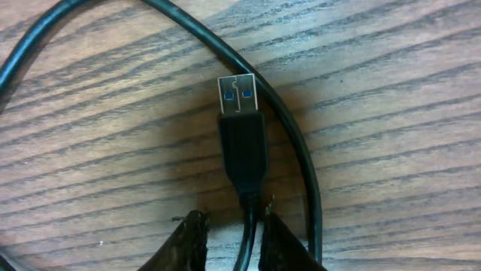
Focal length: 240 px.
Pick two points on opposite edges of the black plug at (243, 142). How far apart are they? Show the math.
Physical size ≈ 6.3 cm
Edges: (236, 75), (254, 237)
Size in pixels = sqrt((254 - 236)^2 + (237 - 75)^2) = 163 px
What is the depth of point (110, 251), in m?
0.108
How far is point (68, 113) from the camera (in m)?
0.101
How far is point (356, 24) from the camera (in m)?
0.086
